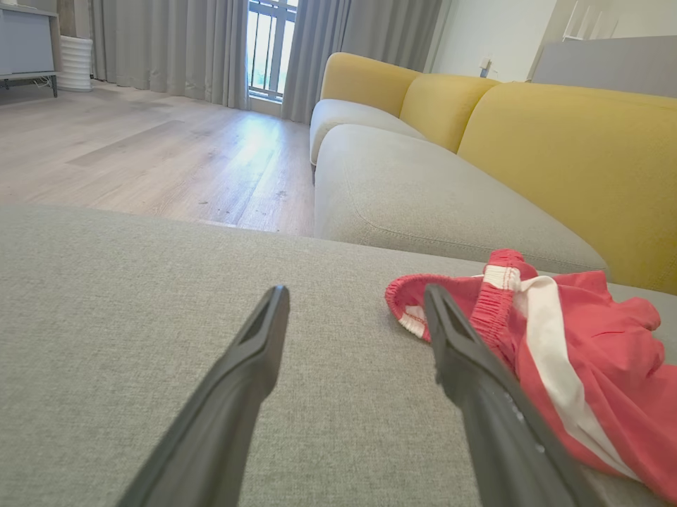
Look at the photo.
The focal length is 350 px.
Estimate the real-world distance between point [55, 200] and point [524, 224].
Options: 94 centimeters | 132 centimeters
Answer:
132 centimeters
Give me the range from the camera to point [254, 75].
Options: 345 centimeters | 578 centimeters
Answer:
345 centimeters
I want to know how far point [580, 326] is from the camera.
Options: 188 centimeters | 49 centimeters | 96 centimeters | 25 centimeters
Answer:
25 centimeters
What's the distance to point [55, 200] from the camera position?
Options: 70 centimeters | 29 centimeters | 109 centimeters | 45 centimeters
Answer:
109 centimeters
